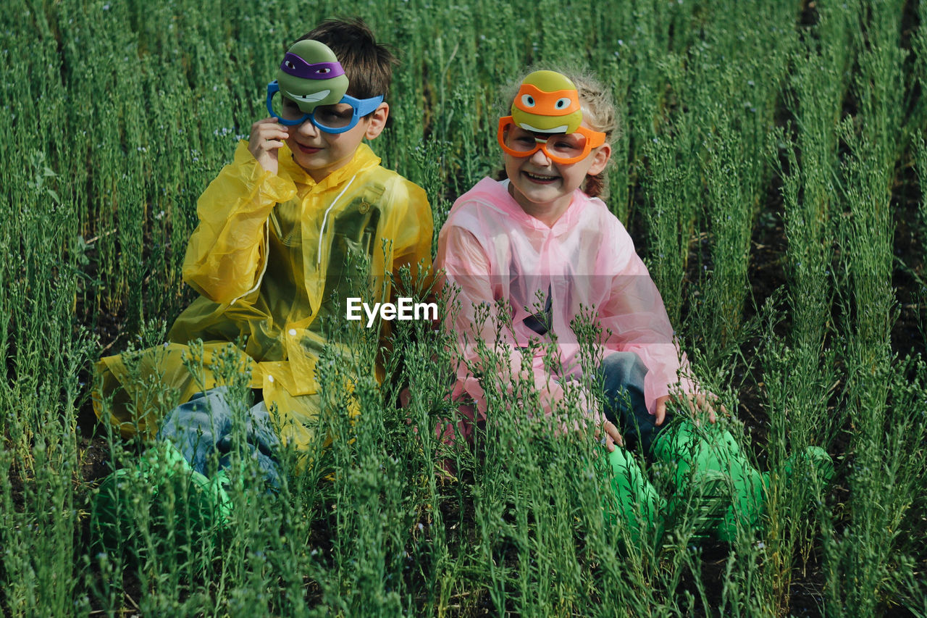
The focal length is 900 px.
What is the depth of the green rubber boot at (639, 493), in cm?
242.8
